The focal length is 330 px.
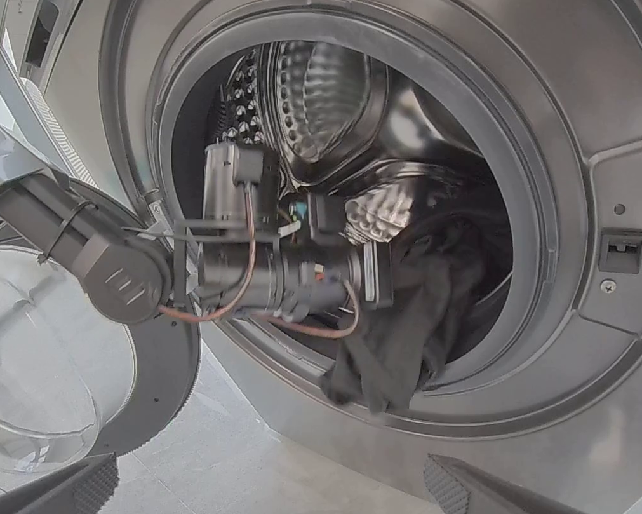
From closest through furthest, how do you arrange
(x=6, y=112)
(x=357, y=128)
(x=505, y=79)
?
(x=505, y=79), (x=357, y=128), (x=6, y=112)

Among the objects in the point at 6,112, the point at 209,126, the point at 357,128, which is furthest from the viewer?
the point at 6,112

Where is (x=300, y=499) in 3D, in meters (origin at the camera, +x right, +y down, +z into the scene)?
(-0.022, 0.429, 0.496)

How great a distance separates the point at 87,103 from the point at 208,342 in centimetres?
37.4

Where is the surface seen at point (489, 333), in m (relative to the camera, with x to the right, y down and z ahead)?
(0.113, 0.048, 0.206)

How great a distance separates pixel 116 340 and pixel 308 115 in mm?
437

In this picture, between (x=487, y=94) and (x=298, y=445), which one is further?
(x=298, y=445)

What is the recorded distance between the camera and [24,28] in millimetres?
214

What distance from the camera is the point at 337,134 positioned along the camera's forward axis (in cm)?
50.2

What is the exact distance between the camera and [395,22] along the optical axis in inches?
5.09

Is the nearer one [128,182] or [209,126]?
[209,126]

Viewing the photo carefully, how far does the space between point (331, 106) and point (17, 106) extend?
2.663 m

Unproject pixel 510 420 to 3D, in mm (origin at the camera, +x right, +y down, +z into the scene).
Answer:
(165, 132, 244)

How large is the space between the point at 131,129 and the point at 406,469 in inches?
20.67

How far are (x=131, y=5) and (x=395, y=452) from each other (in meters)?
0.527

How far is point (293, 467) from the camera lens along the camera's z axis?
0.556 m

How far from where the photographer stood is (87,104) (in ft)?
0.863

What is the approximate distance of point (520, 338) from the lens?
0.194 metres

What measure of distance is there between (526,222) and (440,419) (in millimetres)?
233

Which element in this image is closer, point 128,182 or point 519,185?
point 519,185

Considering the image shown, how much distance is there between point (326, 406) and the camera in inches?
16.06

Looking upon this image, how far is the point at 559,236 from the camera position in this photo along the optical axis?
149mm

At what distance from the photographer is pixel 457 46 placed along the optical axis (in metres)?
0.127
